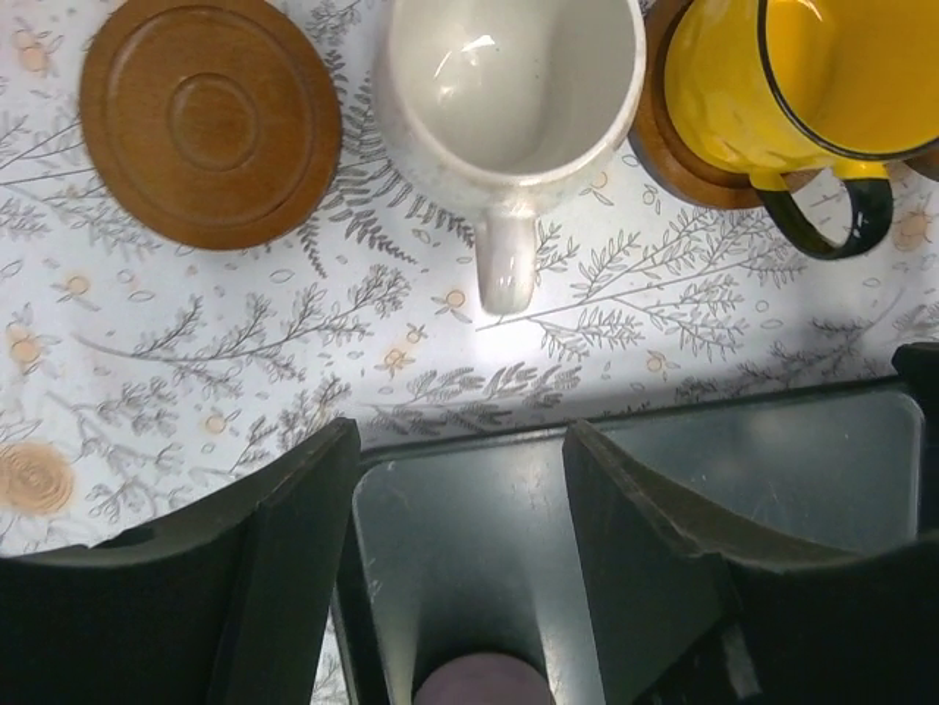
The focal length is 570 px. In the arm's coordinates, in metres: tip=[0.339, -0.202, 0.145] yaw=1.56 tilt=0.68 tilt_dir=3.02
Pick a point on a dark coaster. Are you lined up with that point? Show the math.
Dark coaster: at (682, 154)
Where the gripper would land if lowered straight down: (438, 342)
Offset right in the picture ~ 0.111 m
Offset up in the picture ~ 0.088 m
Picture right, in the arm's axes = (cos(yaw), sin(yaw)) = (cos(1.56), sin(1.56)) = (0.011, 1.000)
Picture up, in the arm's axes = (-sin(yaw), cos(yaw)) = (-1.000, 0.011)
Move = offset right * picture right + offset up * picture up = 0.111 * (0.011, 1.000) + 0.088 * (-1.000, 0.011) = (-0.087, 0.112) m
Target = tip + move = (0.339, -0.202) + (-0.087, 0.112) = (0.252, -0.090) m
Length of the move = sqrt((-0.087)**2 + 0.112**2) = 0.142 m
Lined up (within 0.02 m)? 0.142 >= 0.02, so no
